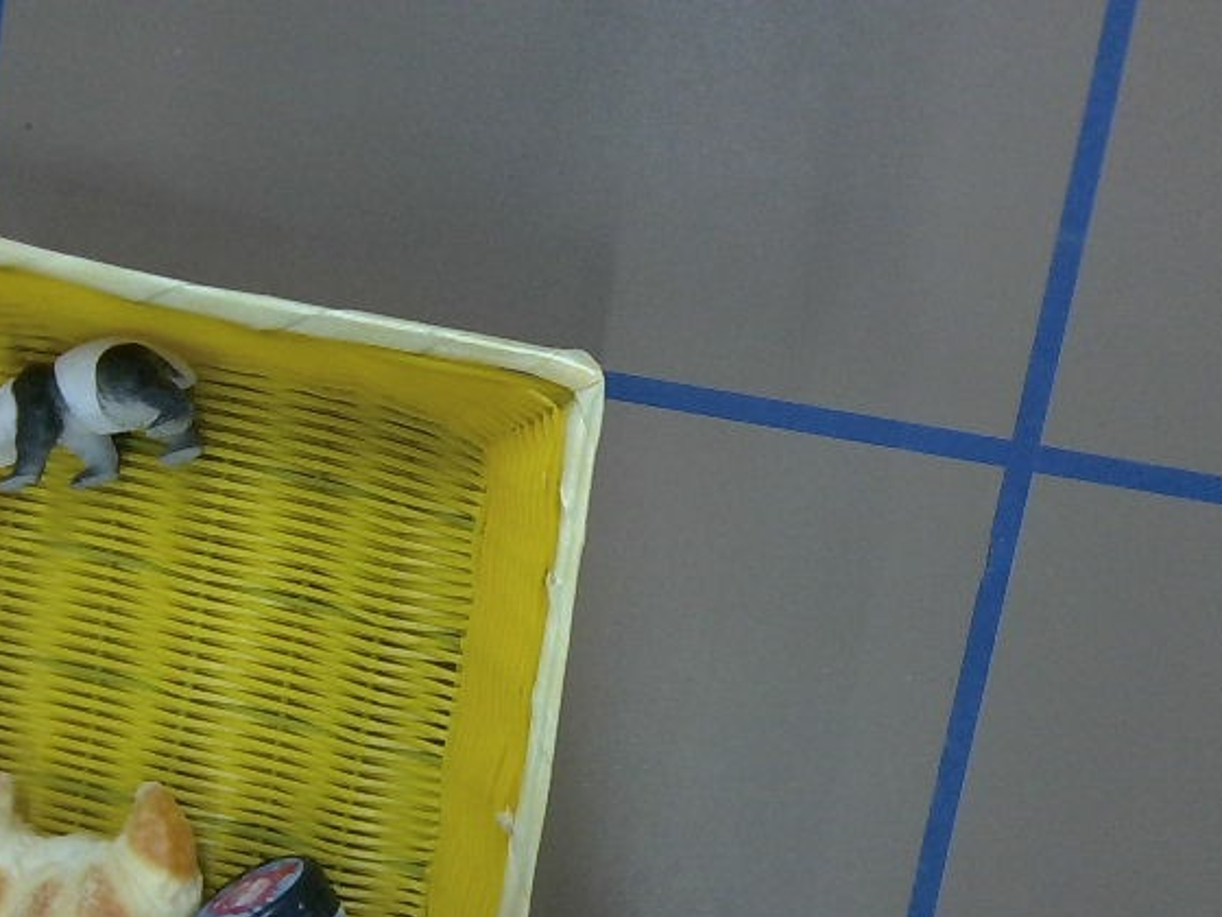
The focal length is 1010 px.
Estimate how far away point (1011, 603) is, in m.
0.377
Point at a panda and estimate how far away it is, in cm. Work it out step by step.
Position in the image: (105, 387)
Opposite edges: (57, 358), (89, 485)
Size in pixels = √((89 − 57)² + (485 − 358)²) = 131 px
True size ≈ 4.6 cm
Depth = focal length × true size / size in pixels = 1010 × 4.6 / 131 = 35.5 cm
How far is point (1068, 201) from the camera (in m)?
0.366
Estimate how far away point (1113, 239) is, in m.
0.366
